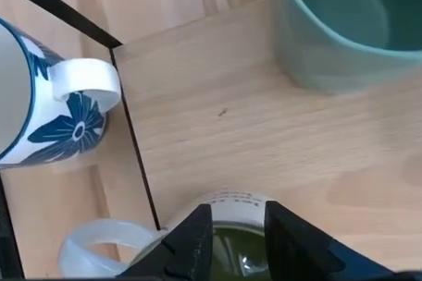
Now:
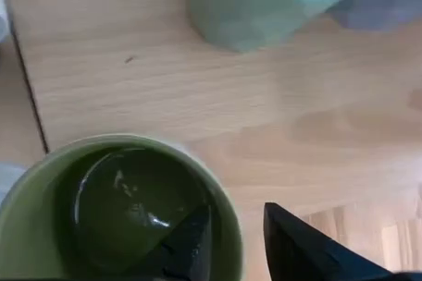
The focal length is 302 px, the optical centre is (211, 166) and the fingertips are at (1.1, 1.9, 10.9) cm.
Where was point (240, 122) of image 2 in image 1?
[337, 167]
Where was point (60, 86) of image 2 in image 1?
[160, 143]
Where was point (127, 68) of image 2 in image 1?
[220, 121]
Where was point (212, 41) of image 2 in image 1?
[303, 85]
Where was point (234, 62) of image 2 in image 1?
[328, 105]
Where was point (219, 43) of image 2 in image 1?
[312, 88]
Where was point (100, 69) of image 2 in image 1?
[195, 124]
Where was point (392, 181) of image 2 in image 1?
out of view
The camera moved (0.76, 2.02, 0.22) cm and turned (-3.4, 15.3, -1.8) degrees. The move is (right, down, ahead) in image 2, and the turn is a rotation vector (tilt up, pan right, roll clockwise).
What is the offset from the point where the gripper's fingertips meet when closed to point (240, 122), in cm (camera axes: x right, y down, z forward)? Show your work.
Same point in image 1: (337, 167)
Lens distortion: small
Corrected for the turn = (337, 167) rotated by (3.4, -15.3, 1.8) degrees = (250, 152)
Shift in y = 152 - 122 = 30 px
Pixels from centre = 152 - 166 = -14 px
Depth = (focal length × move down - pixels from centre × move ahead) / shift = (302 × 2.02 - (-14) × 0.22) / 30 = (610.04 - (-3.08)) / 30 = 613.12 / 30 = 20.4 cm
Right of the camera = (x - centre x) × depth / focal length = (240 - 211) × 20.4 / 302 = 2.0 cm
Down from the camera = (y - centre y) × depth / focal length = (122 - 166) × 20.4 / 302 = -3.0 cm
From the fingertips = (right, down, depth) - fingertips = (2.0, -3.0, 20.4) - (1.1, 1.9, 10.9) = (0.9, -4.9, 9.5) cm
Would the fingertips close on that exact spot? no
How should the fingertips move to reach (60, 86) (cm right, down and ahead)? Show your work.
Same point in image 1: (160, 143)
Lens distortion: small
Corrected for the turn = (160, 143) rotated by (3.4, -15.3, 1.8) degrees = (71, 119)
Shift in y = 119 - 86 = 33 px
Pixels from centre = 119 - 166 = -47 px
Depth = (focal length × move down - pixels from centre × move ahead) / shift = (302 × 2.02 - (-47) × 0.22) / 33 = (610.04 - (-10.34)) / 33 = 620.38 / 33 = 18.8 cm
Right of the camera = (x - centre x) × depth / focal length = (60 - 211) × 18.8 / 302 = -9.4 cm
Down from the camera = (y - centre y) × depth / focal length = (86 - 166) × 18.8 / 302 = -5.0 cm
From the fingertips = (right, down, depth) - fingertips = (-9.4, -5.0, 18.8) - (1.1, 1.9, 10.9) = (-10.5, -6.9, 7.9) cm
Would the fingertips close on that exact spot? no
